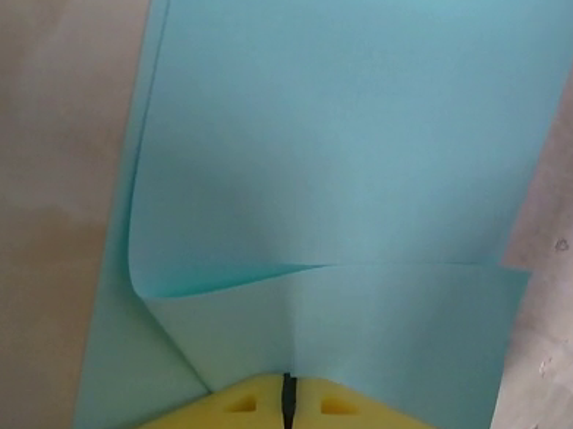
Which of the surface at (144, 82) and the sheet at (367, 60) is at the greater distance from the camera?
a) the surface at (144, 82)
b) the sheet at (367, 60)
b
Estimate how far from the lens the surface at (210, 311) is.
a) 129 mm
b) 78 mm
b
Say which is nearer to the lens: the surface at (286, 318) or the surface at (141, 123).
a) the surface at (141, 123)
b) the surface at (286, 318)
a
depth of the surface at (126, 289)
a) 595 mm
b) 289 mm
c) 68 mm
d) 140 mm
c
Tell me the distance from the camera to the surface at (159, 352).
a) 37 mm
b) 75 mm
b
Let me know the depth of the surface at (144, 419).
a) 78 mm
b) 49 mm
a
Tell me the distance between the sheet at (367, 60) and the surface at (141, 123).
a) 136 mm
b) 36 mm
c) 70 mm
b
